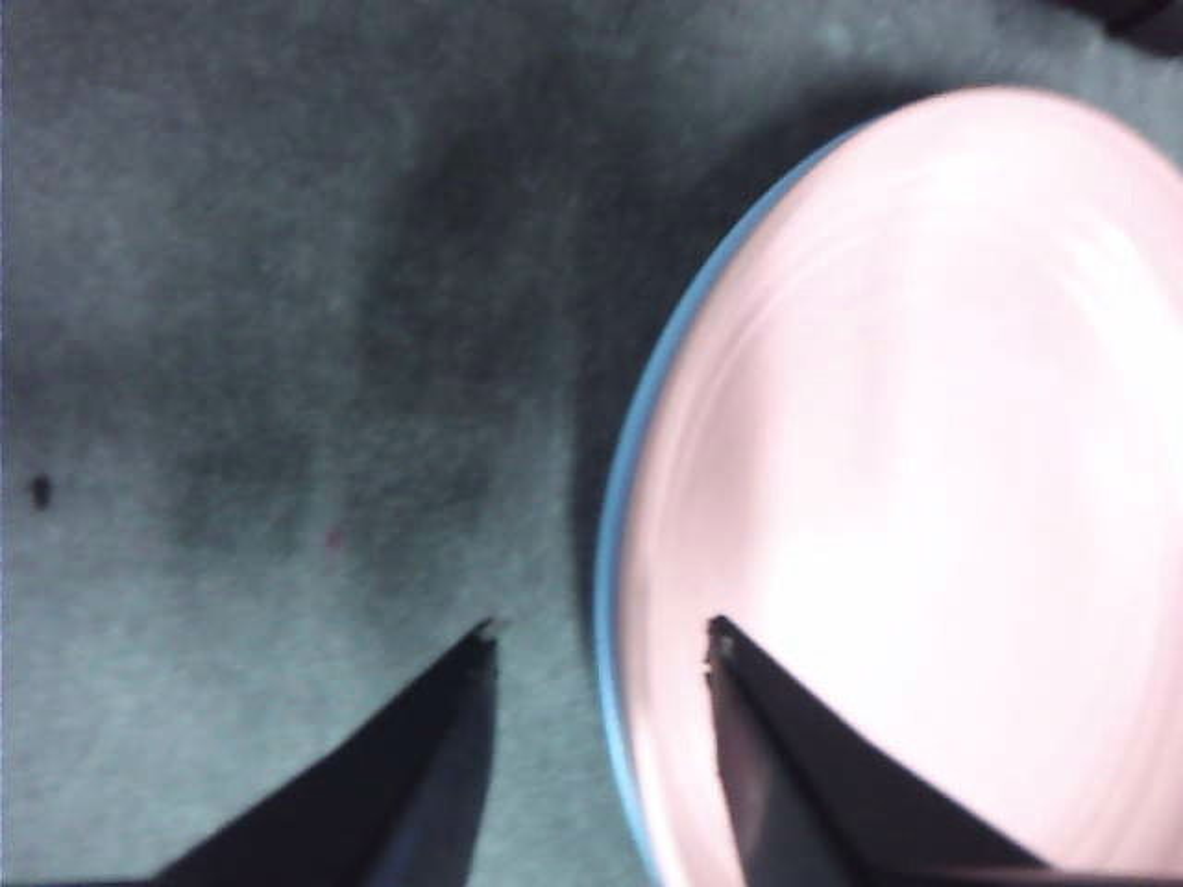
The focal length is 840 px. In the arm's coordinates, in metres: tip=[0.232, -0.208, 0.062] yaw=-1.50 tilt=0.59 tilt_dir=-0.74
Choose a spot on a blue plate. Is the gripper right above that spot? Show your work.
Blue plate: pixel (614, 501)
Going straight down, the gripper lands at: (520, 608)
Gap right in the image ≈ 0.008 m
Gap up in the image ≈ 0.020 m
Image right, in the arm's axes = (cos(yaw), sin(yaw)) = (cos(-1.50), sin(-1.50)) = (0.071, -0.997)
Image up, in the arm's axes = (-sin(yaw), cos(yaw)) = (0.997, 0.071)
Move = gap right · image right + gap up · image up = 0.008 · (0.071, -0.997) + 0.020 · (0.997, 0.071) = (0.021, -0.007) m
Target = tip + move = (0.232, -0.208) + (0.021, -0.007) = (0.253, -0.215) m
Distance to move = √(0.021² + (-0.007)²) = 0.022 m
Lined up (within 0.02 m)? 0.022 ≥ 0.02, so no
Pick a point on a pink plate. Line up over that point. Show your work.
Pink plate: pixel (925, 464)
Going straight down, the gripper lands at: (520, 608)
Gap right in the image ≈ 0.091 m
Gap up in the image ≈ 0.027 m
Image right, in the arm's axes = (cos(yaw), sin(yaw)) = (cos(-1.50), sin(-1.50)) = (0.071, -0.997)
Image up, in the arm's axes = (-sin(yaw), cos(yaw)) = (0.997, 0.071)
Move = gap right · image right + gap up · image up = 0.091 · (0.071, -0.997) + 0.027 · (0.997, 0.071) = (0.033, -0.089) m
Target = tip + move = (0.232, -0.208) + (0.033, -0.089) = (0.265, -0.297) m
Distance to move = √(0.033² + (-0.089)²) = 0.095 m
Lined up already (within 0.02 m)? 0.095 ≥ 0.02, so no
